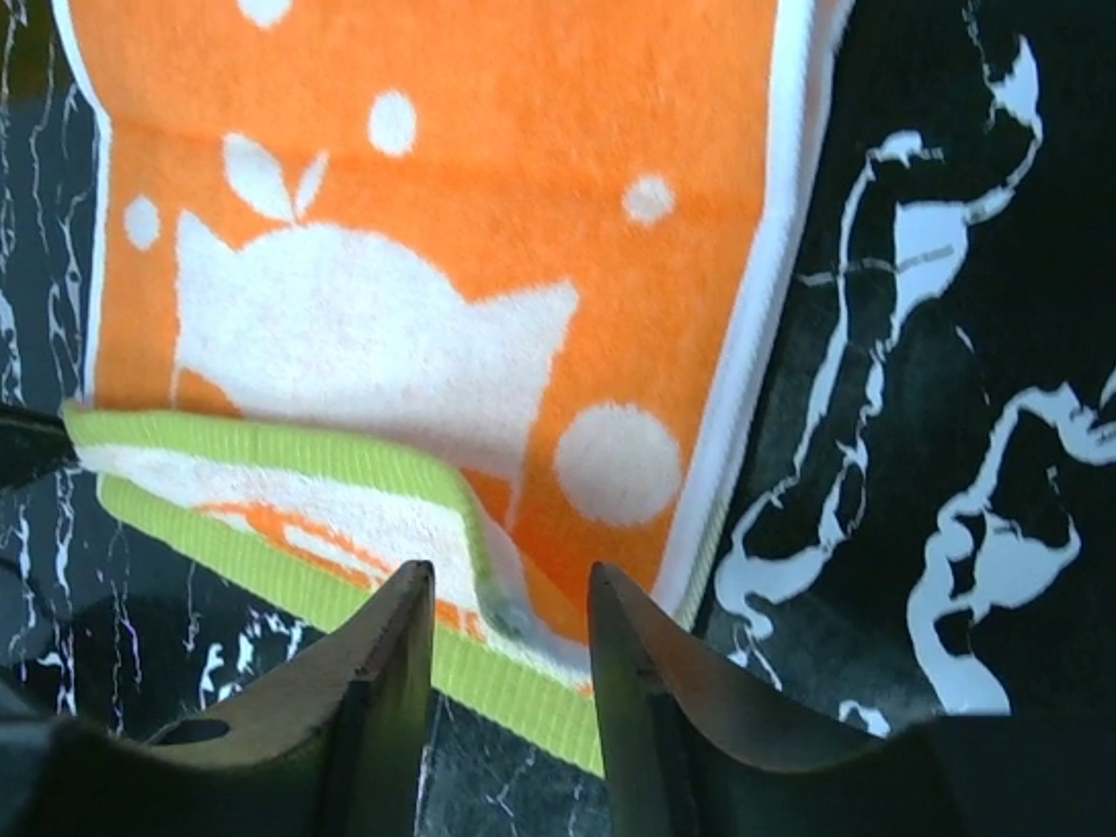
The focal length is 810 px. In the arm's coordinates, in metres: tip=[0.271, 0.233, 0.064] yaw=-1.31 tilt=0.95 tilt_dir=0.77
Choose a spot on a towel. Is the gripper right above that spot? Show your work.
Towel: at (454, 228)
Where the gripper would land: (623, 548)
Offset right in the picture ≈ -0.044 m
Offset up in the picture ≈ 0.078 m
Picture right, in the arm's axes = (cos(yaw), sin(yaw)) = (cos(-1.31), sin(-1.31)) = (0.258, -0.966)
Picture up, in the arm's axes = (-sin(yaw), cos(yaw)) = (0.966, 0.258)
Move = offset right * picture right + offset up * picture up = -0.044 * (0.258, -0.966) + 0.078 * (0.966, 0.258) = (0.064, 0.063) m
Target = tip + move = (0.271, 0.233) + (0.064, 0.063) = (0.335, 0.296) m
Distance to move = sqrt(0.064^2 + 0.063^2) = 0.090 m
Lined up (within 0.02 m)? 0.090 >= 0.02, so no
